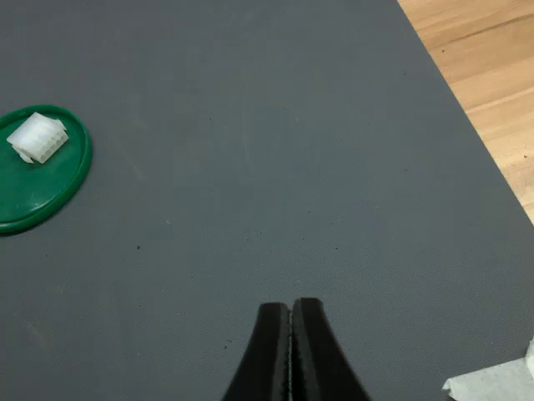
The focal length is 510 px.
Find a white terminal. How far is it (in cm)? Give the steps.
Position in the image: (37, 137)
Edges: (20, 155), (58, 119)
Size in the image = √((58 − 20)² + (155 − 119)²) = 52 px
True size ≈ 3.0 cm
Depth = focal length × true size / size in the image = 510 × 3.0 / 52 = 29.4 cm
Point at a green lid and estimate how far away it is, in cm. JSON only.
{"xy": [33, 196], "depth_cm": 29.4}
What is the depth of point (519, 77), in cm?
27.6
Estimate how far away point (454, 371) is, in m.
0.209
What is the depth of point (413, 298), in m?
0.227
